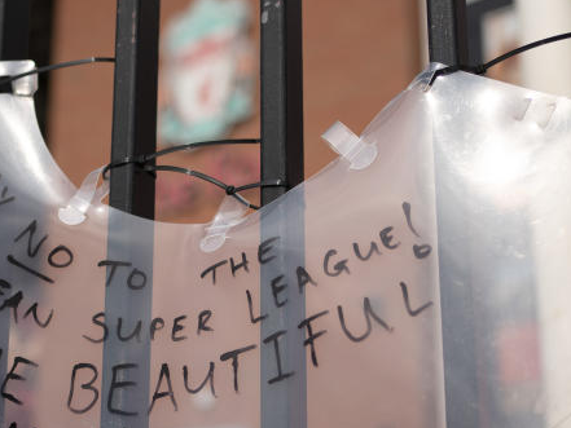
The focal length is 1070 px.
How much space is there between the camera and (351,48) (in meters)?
5.06

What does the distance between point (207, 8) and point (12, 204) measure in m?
4.85

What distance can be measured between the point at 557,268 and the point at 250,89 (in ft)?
15.1

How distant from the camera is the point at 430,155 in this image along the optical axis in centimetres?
83

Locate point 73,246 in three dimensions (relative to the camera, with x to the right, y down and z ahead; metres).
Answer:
(-0.19, 0.03, 0.93)

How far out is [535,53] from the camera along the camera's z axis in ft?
8.70

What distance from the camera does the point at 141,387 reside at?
2.82ft

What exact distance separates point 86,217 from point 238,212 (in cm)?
14

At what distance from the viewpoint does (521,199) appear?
2.58ft

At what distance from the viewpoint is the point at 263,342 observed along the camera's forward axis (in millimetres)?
836

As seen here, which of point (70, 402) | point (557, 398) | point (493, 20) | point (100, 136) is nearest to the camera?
point (557, 398)

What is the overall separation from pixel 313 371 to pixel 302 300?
58 mm

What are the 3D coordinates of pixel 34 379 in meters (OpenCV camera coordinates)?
(-0.22, 0.14, 0.92)

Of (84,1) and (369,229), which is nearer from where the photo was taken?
(369,229)

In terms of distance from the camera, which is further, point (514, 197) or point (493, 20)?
point (493, 20)

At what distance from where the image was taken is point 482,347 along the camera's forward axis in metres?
0.77

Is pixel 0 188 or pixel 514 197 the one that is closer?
pixel 514 197

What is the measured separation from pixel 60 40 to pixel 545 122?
6.04 m

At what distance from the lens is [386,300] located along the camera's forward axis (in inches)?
31.5

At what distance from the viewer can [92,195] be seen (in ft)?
3.04

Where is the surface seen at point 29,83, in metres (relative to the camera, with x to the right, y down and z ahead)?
(-0.24, -0.12, 0.99)

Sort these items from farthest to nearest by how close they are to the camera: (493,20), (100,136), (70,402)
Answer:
1. (100,136)
2. (493,20)
3. (70,402)

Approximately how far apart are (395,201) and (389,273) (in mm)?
59
